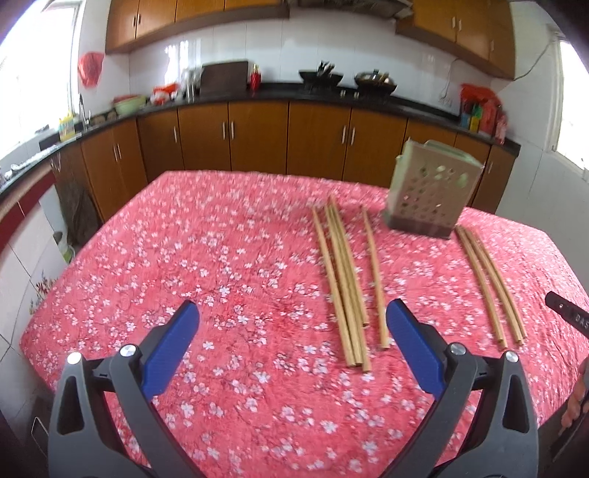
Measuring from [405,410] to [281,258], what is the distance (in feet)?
0.72

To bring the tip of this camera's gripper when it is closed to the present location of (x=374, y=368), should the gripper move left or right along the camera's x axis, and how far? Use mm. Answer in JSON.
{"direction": "right", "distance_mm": 74}

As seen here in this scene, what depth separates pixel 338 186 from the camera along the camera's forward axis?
17.74 inches

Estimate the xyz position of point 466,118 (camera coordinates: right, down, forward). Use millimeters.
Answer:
(1562, -1097, 1364)

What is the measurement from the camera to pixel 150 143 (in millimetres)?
1368

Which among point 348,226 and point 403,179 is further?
point 348,226

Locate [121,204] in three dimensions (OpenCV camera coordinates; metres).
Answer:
(-1.242, -0.253, 1.273)

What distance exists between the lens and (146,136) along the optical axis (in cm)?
132.8

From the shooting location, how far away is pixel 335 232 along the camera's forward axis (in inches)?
12.73

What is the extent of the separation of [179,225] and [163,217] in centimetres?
4.8

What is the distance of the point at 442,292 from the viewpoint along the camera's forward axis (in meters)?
0.24

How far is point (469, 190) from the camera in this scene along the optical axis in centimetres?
27.1

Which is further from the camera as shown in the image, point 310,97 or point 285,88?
point 285,88

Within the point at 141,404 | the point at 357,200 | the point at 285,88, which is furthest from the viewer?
the point at 285,88

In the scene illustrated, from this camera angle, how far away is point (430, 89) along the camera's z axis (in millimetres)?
1428

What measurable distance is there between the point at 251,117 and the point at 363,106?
70.5 centimetres

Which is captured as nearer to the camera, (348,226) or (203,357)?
(203,357)

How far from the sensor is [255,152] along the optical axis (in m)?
1.42

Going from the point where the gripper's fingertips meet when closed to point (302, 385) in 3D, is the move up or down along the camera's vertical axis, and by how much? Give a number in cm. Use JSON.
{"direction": "down", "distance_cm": 8.6}

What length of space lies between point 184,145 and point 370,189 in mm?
1446

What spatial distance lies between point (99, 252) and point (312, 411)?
359 mm

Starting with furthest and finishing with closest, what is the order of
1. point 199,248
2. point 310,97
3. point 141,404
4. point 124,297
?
point 310,97 → point 199,248 → point 124,297 → point 141,404

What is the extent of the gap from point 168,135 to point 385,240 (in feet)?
5.37

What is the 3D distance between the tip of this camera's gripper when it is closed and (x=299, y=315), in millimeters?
96

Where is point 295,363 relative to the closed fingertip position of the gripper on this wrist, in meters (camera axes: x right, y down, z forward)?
(0.002, 0.072, 0.046)

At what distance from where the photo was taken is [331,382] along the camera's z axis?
0.16m

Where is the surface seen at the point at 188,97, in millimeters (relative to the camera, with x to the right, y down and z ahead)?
(-923, -1255, 1539)
